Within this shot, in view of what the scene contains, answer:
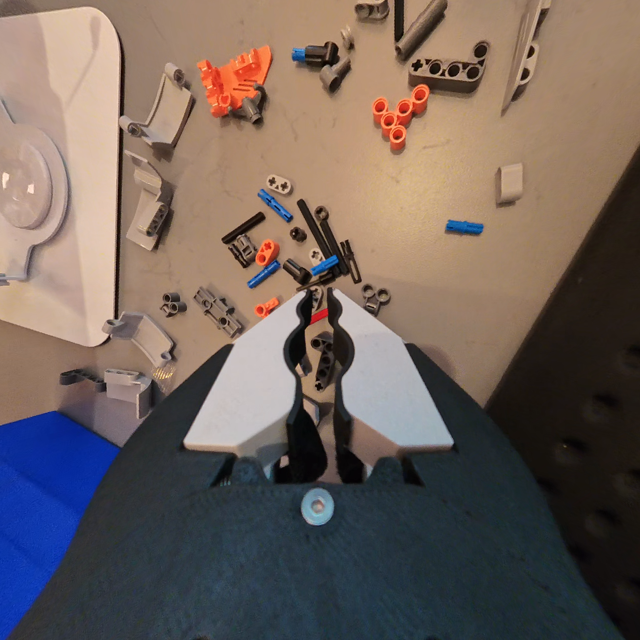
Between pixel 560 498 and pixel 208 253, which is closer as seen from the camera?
pixel 560 498

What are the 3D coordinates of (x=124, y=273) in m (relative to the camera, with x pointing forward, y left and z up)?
(0.195, 0.142, 0.034)

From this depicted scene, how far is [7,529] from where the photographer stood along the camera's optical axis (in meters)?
0.141

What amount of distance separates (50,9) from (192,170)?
157mm

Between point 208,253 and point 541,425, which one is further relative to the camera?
point 208,253

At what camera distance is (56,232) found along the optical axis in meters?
0.202

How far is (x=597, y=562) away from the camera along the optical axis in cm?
11.4

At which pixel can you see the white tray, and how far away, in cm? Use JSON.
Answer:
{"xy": [86, 104], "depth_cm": 18.1}

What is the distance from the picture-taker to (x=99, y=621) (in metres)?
0.038

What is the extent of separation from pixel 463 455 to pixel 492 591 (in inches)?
0.96

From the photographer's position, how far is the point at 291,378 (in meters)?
0.081

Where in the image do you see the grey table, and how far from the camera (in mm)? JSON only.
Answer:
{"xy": [433, 180], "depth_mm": 132}

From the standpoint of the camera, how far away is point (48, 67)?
0.186 meters

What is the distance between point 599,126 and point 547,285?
0.066 m

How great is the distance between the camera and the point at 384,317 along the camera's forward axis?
147mm

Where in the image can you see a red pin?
(318, 313)

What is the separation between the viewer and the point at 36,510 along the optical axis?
0.154 meters

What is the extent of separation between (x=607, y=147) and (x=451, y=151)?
0.060m

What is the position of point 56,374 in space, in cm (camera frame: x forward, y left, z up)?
(23.1, 22.6, -4.7)

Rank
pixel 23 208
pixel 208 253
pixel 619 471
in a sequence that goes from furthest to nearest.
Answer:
pixel 23 208
pixel 208 253
pixel 619 471
